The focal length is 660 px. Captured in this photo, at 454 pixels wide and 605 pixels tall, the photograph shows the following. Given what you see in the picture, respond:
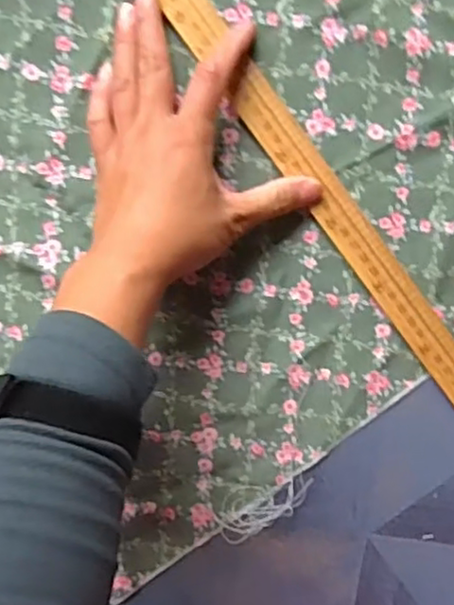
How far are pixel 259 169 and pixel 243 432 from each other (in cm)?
16.8

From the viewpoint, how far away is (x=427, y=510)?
1.394ft

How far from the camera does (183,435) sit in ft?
1.442

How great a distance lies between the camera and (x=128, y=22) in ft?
1.353

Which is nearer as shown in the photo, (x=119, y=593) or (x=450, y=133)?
(x=450, y=133)

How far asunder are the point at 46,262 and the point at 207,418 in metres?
0.141

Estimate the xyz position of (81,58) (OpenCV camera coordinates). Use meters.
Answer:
(-0.085, -0.145, 0.426)

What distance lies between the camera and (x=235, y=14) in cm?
40.9

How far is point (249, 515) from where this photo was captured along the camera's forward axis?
0.433m

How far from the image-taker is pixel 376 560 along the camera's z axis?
43.3cm

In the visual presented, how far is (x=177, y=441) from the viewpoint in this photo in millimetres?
440

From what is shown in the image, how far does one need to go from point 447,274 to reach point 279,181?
120 millimetres

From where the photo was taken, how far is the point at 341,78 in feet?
1.334

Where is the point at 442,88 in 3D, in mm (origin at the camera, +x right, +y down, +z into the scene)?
(131, -129, 397)

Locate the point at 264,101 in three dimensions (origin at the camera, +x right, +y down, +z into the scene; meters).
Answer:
(0.024, -0.120, 0.410)

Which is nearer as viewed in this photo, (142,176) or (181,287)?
(142,176)

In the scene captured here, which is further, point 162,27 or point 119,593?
point 119,593

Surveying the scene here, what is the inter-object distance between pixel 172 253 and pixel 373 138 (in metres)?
0.146

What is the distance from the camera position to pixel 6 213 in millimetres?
440

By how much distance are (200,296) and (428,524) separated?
0.215 m

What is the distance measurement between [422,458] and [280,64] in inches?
10.39
